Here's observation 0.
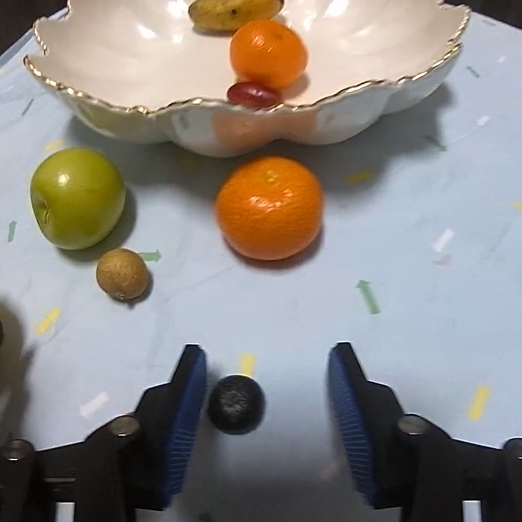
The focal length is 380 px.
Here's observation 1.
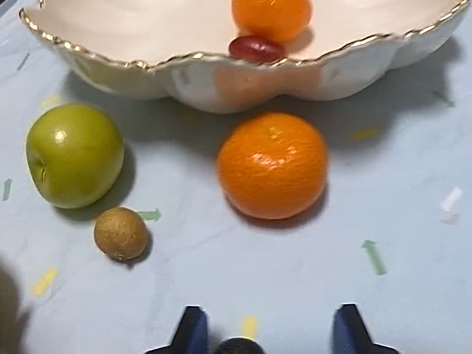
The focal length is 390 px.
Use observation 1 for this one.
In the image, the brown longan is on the left.
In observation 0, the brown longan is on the left.
